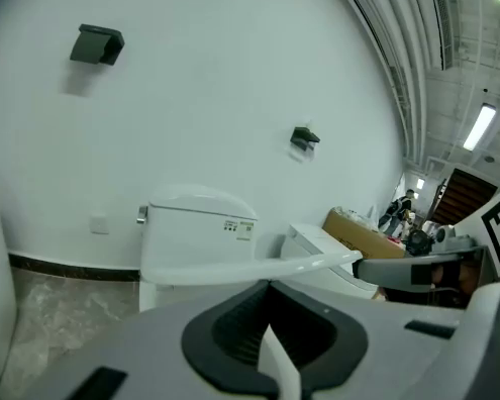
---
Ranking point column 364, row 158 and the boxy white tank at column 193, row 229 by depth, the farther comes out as point column 364, row 158.
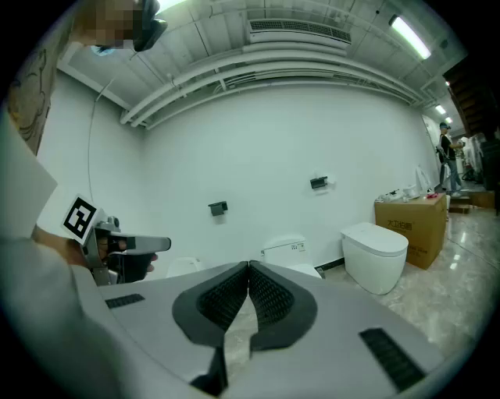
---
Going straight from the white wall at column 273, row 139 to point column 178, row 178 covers one hundred thirty-one centimetres.
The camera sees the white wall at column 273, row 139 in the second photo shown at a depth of one hundred thirty centimetres.
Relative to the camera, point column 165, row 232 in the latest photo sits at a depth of one hundred forty-two centimetres.
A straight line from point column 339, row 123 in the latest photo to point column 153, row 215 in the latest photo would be two hundred ninety-five centimetres long.
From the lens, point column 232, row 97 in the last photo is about one hundred thirty-seven centimetres away.
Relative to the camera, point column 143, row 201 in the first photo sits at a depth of sixty-four centimetres.
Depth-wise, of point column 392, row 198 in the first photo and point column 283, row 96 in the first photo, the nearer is point column 283, row 96 in the first photo.
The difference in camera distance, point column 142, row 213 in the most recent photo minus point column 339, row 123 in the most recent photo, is twenty-eight centimetres.
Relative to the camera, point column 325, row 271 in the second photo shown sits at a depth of one hundred sixteen centimetres.
